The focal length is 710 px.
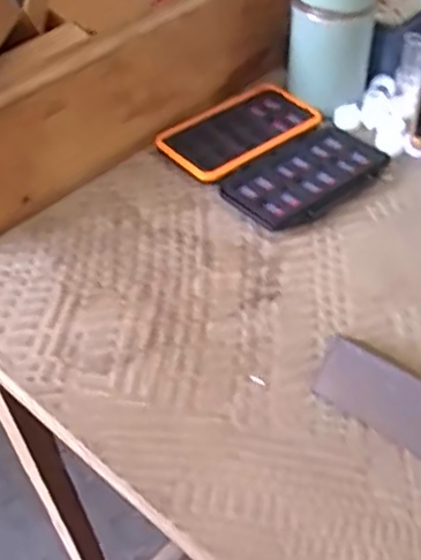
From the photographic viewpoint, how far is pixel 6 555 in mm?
1137

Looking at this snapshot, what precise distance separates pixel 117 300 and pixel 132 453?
0.11 metres

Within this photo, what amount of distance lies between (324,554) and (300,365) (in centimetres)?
11.6

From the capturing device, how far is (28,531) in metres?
1.16

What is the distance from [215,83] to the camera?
617 mm

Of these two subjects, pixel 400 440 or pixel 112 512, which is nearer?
pixel 400 440

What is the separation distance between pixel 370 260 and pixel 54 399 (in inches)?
8.86

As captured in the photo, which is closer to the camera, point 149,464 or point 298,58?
point 149,464

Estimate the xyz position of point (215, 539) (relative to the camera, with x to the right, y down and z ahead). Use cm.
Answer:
(0.3, 12.9, 35.6)

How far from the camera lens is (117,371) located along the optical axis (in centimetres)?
42.9

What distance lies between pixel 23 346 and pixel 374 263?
0.23 m

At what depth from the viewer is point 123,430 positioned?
1.308ft

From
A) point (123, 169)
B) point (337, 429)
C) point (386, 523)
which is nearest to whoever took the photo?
point (386, 523)

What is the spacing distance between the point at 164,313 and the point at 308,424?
0.392 feet

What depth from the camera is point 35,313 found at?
18.21 inches

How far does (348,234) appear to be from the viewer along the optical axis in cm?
50.1

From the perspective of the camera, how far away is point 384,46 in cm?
59.6

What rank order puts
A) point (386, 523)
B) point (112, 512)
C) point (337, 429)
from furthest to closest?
point (112, 512), point (337, 429), point (386, 523)

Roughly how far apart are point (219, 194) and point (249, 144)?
6.2cm

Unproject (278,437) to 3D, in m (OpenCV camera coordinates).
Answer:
(0.038, 0.086, 0.392)

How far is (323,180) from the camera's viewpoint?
0.53 meters

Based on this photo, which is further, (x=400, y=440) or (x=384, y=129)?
(x=384, y=129)

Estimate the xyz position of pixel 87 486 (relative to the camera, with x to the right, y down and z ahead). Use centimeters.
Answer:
(-19.9, 33.8, 118.9)
